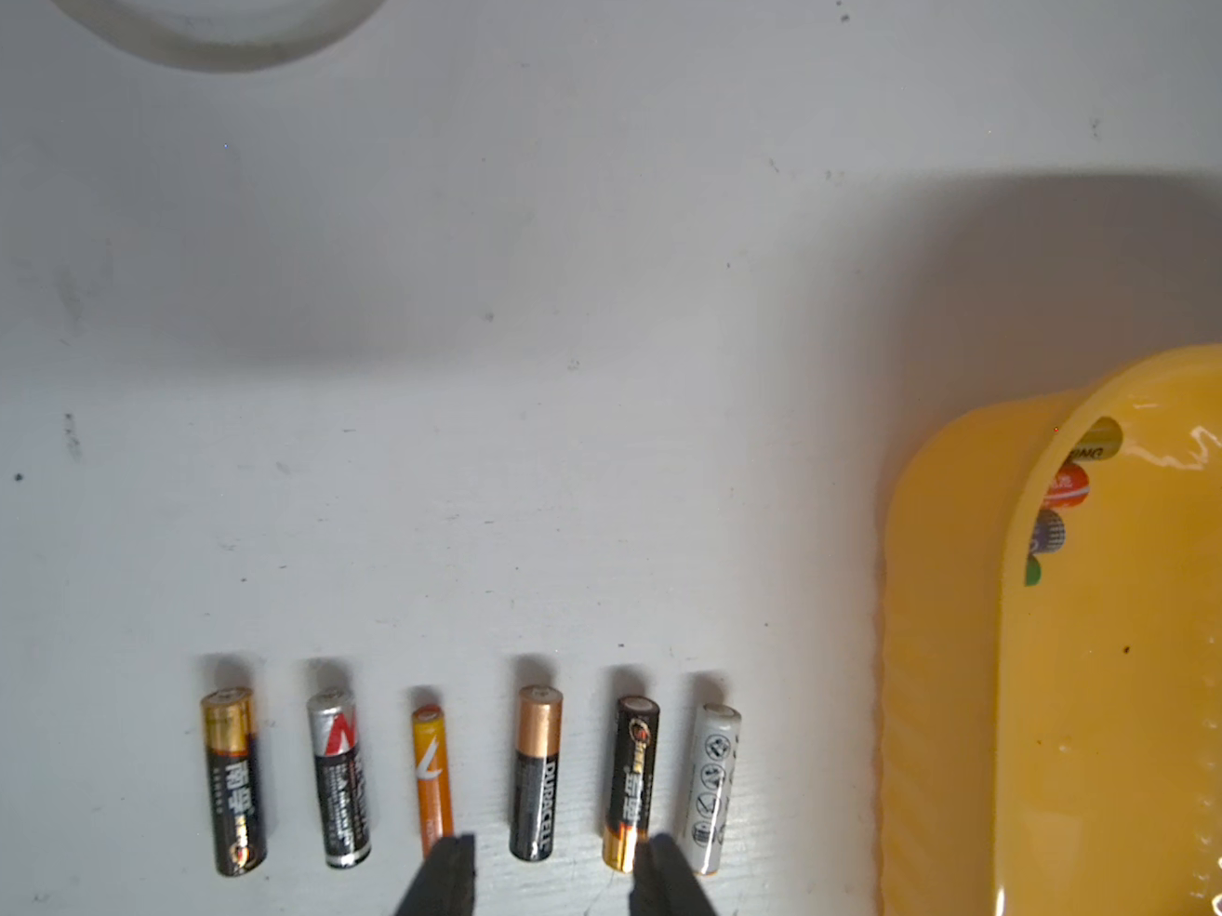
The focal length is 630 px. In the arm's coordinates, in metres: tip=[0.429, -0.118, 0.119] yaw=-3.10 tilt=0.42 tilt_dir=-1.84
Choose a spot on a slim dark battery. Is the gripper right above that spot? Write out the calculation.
Slim dark battery: pixel (229, 720)
Spot straight below the gripper: (515, 650)
Gap right in the picture ≈ -0.083 m
Gap up in the picture ≈ -0.014 m
Picture right, in the arm's axes = (cos(yaw), sin(yaw)) = (cos(-3.10), sin(-3.10)) = (-0.999, -0.042)
Picture up, in the arm's axes = (-sin(yaw), cos(yaw)) = (0.042, -0.999)
Move = gap right × picture right + gap up × picture up = -0.083 × (-0.999, -0.042) + (-0.014) × (0.042, -0.999) = (0.082, 0.017) m
New position = tip + move = (0.429, -0.118) + (0.082, 0.017) = (0.511, -0.101) m
Distance to move = √(0.082² + 0.017²) = 0.084 m
Lined up (within 0.02 m)? 0.084 ≥ 0.02, so no
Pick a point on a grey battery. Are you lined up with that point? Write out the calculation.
Grey battery: pixel (719, 720)
Spot straight below the gripper: (515, 650)
Gap right in the picture ≈ 0.063 m
Gap up in the picture ≈ -0.021 m
Picture right, in the arm's axes = (cos(yaw), sin(yaw)) = (cos(-3.10), sin(-3.10)) = (-0.999, -0.042)
Picture up, in the arm's axes = (-sin(yaw), cos(yaw)) = (0.042, -0.999)
Move = gap right × picture right + gap up × picture up = 0.063 × (-0.999, -0.042) + (-0.021) × (0.042, -0.999) = (-0.064, 0.018) m
New position = tip + move = (0.429, -0.118) + (-0.064, 0.018) = (0.365, -0.100) m
Distance to move = √((-0.064)² + 0.018²) = 0.066 m
Lined up (within 0.02 m)? 0.066 ≥ 0.02, so no
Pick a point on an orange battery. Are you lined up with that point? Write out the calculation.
Orange battery: pixel (428, 720)
Spot straight below the gripper: (515, 650)
Gap right in the picture ≈ -0.027 m
Gap up in the picture ≈ -0.018 m
Picture right, in the arm's axes = (cos(yaw), sin(yaw)) = (cos(-3.10), sin(-3.10)) = (-0.999, -0.042)
Picture up, in the arm's axes = (-sin(yaw), cos(yaw)) = (0.042, -0.999)
Move = gap right × picture right + gap up × picture up = -0.027 × (-0.999, -0.042) + (-0.018) × (0.042, -0.999) = (0.026, 0.019) m
New position = tip + move = (0.429, -0.118) + (0.026, 0.019) = (0.455, -0.099) m
Distance to move = √(0.026² + 0.019²) = 0.032 m
Lined up (within 0.02 m)? 0.032 ≥ 0.02, so no
